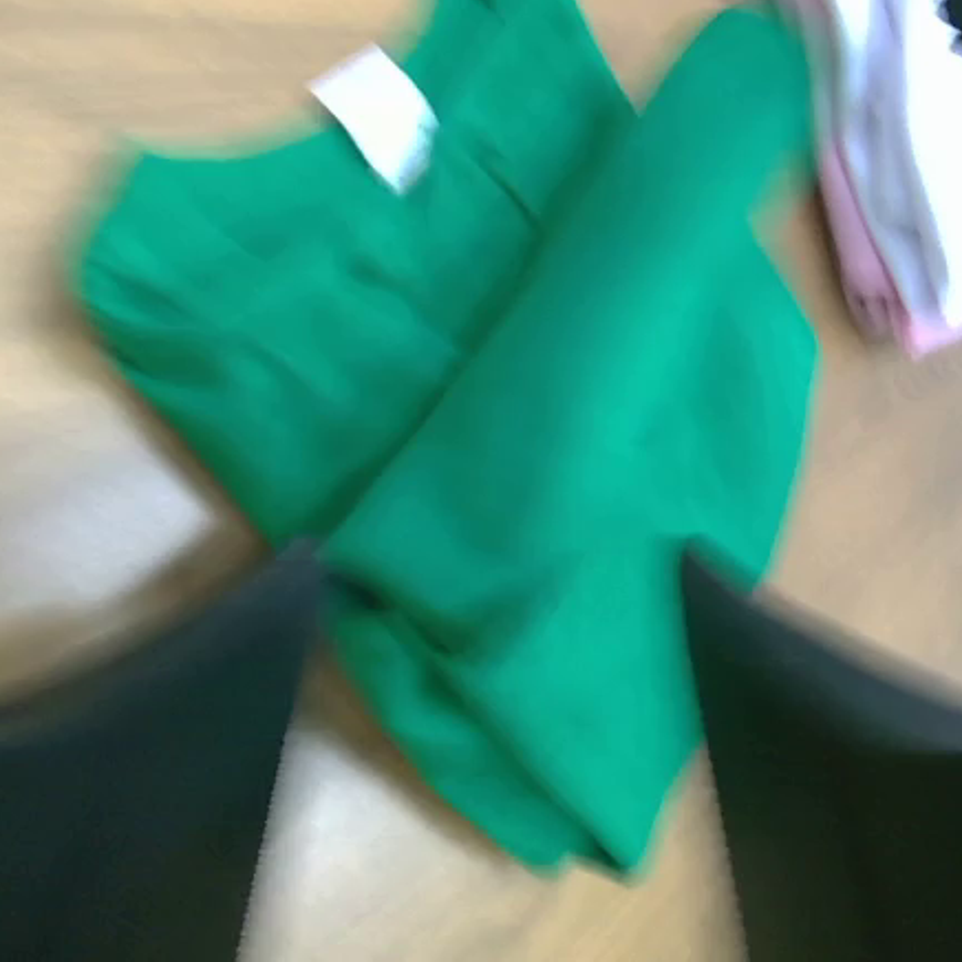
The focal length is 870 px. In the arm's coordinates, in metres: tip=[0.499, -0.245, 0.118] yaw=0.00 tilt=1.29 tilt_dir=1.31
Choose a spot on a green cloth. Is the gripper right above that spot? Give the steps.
Green cloth: at (510, 378)
Going straight down, the gripper lands at: (254, 603)
Gap right in the picture ~ 0.047 m
Gap up in the picture ~ 0.060 m
Picture right, in the arm's axes = (cos(yaw), sin(yaw)) = (cos(0.00), sin(0.00)) = (1.000, 0.000)
Picture up, in the arm's axes = (-sin(yaw), cos(yaw)) = (0.000, 1.000)
Move = gap right * picture right + gap up * picture up = 0.047 * (1.000, 0.000) + 0.060 * (0.000, 1.000) = (0.047, 0.060) m
Target = tip + move = (0.499, -0.245) + (0.047, 0.060) = (0.546, -0.185) m
Length of the move = sqrt(0.047**2 + 0.060**2) = 0.076 m
Lined up (within 0.02 m)? 0.076 >= 0.02, so no
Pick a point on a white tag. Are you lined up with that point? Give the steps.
White tag: at (373, 100)
Going straight down, the gripper lands at: (254, 603)
Gap right in the picture ~ 0.016 m
Gap up in the picture ~ 0.152 m
Picture right, in the arm's axes = (cos(yaw), sin(yaw)) = (cos(0.00), sin(0.00)) = (1.000, 0.000)
Picture up, in the arm's axes = (-sin(yaw), cos(yaw)) = (0.000, 1.000)
Move = gap right * picture right + gap up * picture up = 0.016 * (1.000, 0.000) + 0.152 * (0.000, 1.000) = (0.016, 0.152) m
Target = tip + move = (0.499, -0.245) + (0.016, 0.152) = (0.515, -0.093) m
Length of the move = sqrt(0.016**2 + 0.152**2) = 0.153 m
Lined up (within 0.02 m)? 0.153 >= 0.02, so no
